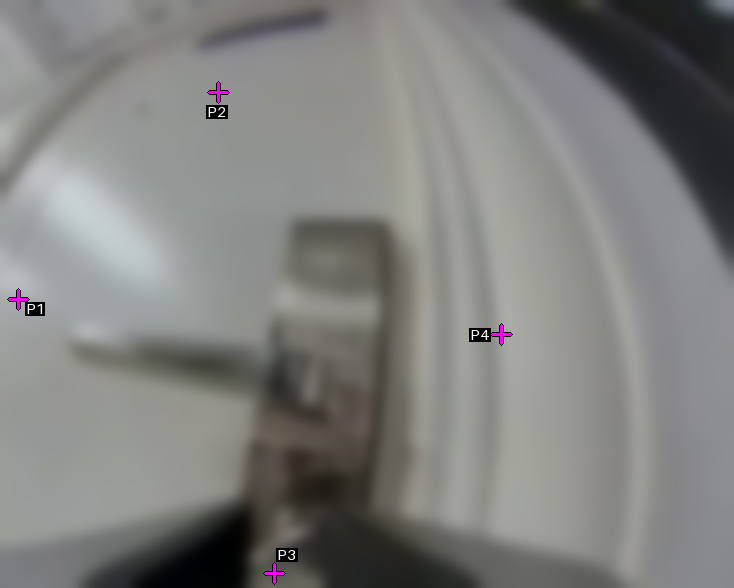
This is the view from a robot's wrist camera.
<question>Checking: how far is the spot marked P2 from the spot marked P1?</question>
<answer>382 millimeters.</answer>
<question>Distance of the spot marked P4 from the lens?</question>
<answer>139 millimeters.</answer>
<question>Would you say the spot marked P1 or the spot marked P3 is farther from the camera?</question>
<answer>The spot marked P1.</answer>
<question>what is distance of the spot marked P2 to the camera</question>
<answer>354 millimeters.</answer>
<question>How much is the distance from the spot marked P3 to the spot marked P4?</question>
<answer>162 millimeters.</answer>
